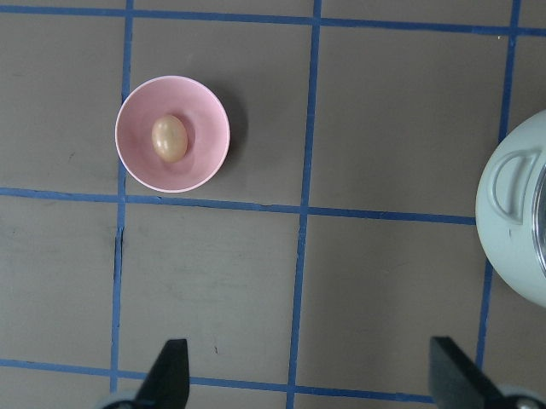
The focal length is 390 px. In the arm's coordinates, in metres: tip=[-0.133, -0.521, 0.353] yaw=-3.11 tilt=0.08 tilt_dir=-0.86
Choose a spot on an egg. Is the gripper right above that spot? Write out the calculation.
Egg: pixel (169, 134)
Going straight down, the gripper lands at: (299, 238)
Offset right in the image ≈ -0.157 m
Offset up in the image ≈ 0.133 m
Image right, in the arm's axes = (cos(yaw), sin(yaw)) = (cos(-3.11), sin(-3.11)) = (-1.000, -0.032)
Image up, in the arm's axes = (-sin(yaw), cos(yaw)) = (0.032, -1.000)
Move = offset right × image right + offset up × image up = -0.157 × (-1.000, -0.032) + 0.133 × (0.032, -1.000) = (0.161, -0.128) m
Goal = tip + move = (-0.133, -0.521) + (0.161, -0.128) = (0.028, -0.649) m
Length of the move = √(0.161² + (-0.128)²) = 0.206 m
Lined up (within 0.02 m)? 0.206 ≥ 0.02, so no
